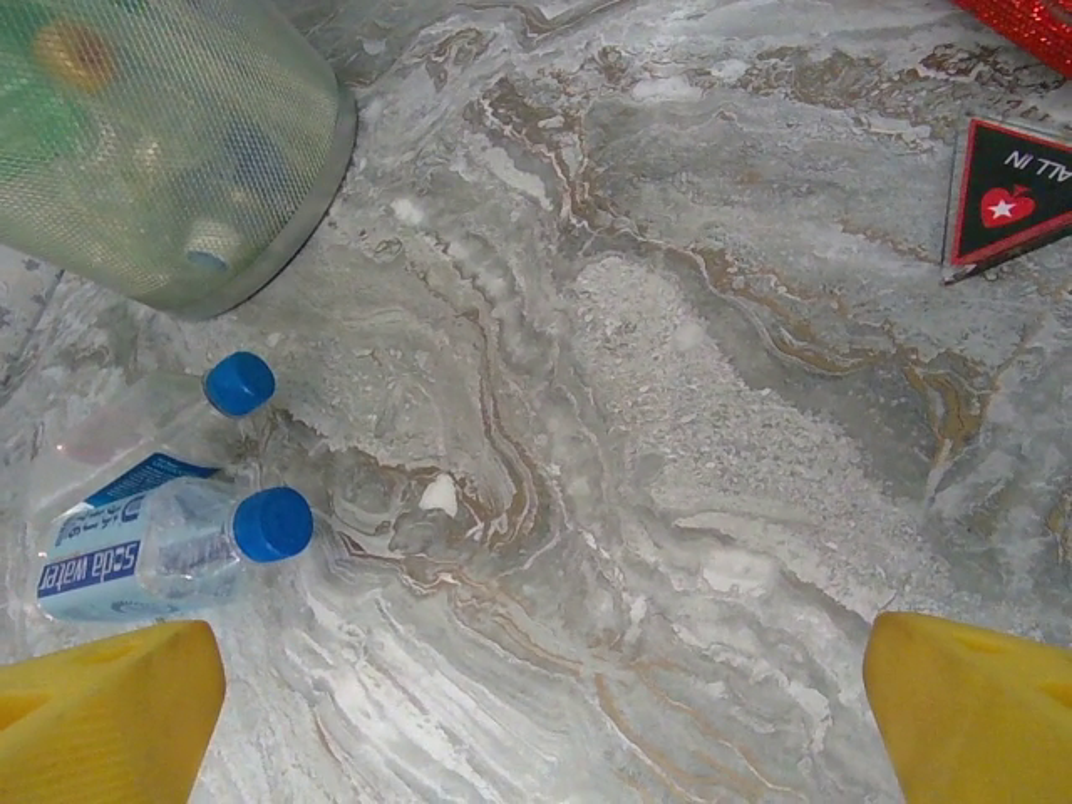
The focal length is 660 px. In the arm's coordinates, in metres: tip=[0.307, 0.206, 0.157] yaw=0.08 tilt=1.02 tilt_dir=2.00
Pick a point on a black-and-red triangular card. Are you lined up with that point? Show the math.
Black-and-red triangular card: at (1010, 193)
Where the gripper would land, going straight down: (767, 696)
Gap right in the image ≈ 0.106 m
Gap up in the image ≈ 0.144 m
Image right, in the arm's axes = (cos(yaw), sin(yaw)) = (cos(0.08), sin(0.08)) = (0.997, 0.080)
Image up, in the arm's axes = (-sin(yaw), cos(yaw)) = (-0.080, 0.997)
Move = gap right × image right + gap up × image up = 0.106 × (0.997, 0.080) + 0.144 × (-0.080, 0.997) = (0.094, 0.152) m
Target = tip + move = (0.307, 0.206) + (0.094, 0.152) = (0.401, 0.358) m
Distance to move = √(0.094² + 0.152²) = 0.179 m
Lined up (within 0.02 m)? 0.179 ≥ 0.02, so no
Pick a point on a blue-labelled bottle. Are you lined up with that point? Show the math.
Blue-labelled bottle: at (164, 551)
Where the gripper would land, going straight down: (767, 696)
Gap right in the image ≈ -0.236 m
Gap up in the image ≈ 0.067 m
Image right, in the arm's axes = (cos(yaw), sin(yaw)) = (cos(0.08), sin(0.08)) = (0.997, 0.080)
Image up, in the arm's axes = (-sin(yaw), cos(yaw)) = (-0.080, 0.997)
Move = gap right × image right + gap up × image up = -0.236 × (0.997, 0.080) + 0.067 × (-0.080, 0.997) = (-0.241, 0.048) m
Target = tip + move = (0.307, 0.206) + (-0.241, 0.048) = (0.066, 0.254) m
Distance to move = √((-0.241)² + 0.048²) = 0.246 m
Lined up (within 0.02 m)? 0.246 ≥ 0.02, so no
